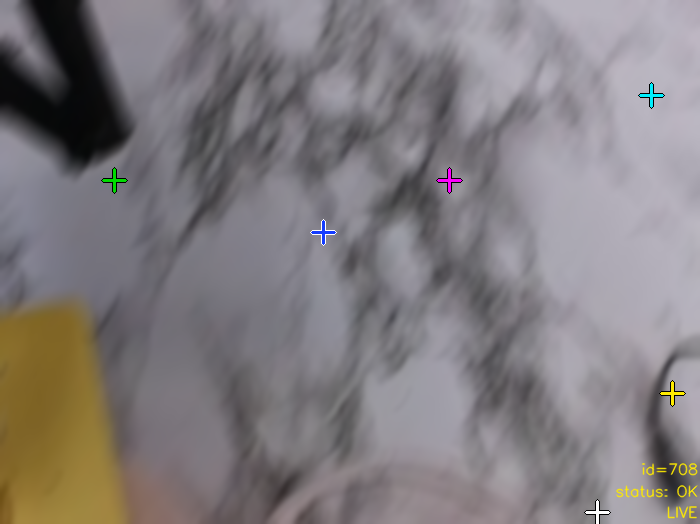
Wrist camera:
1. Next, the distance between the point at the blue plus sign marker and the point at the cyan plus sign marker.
22.5 cm.
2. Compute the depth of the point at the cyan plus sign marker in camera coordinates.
37.8 cm.
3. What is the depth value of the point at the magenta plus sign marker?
30.8 cm.
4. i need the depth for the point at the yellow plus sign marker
27.5 cm.
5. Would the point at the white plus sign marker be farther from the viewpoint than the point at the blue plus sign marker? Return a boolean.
False
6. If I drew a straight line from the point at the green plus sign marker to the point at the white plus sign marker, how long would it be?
22.5 cm.
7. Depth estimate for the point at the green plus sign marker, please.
27.1 cm.
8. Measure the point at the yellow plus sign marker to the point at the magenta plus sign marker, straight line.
13.2 cm.
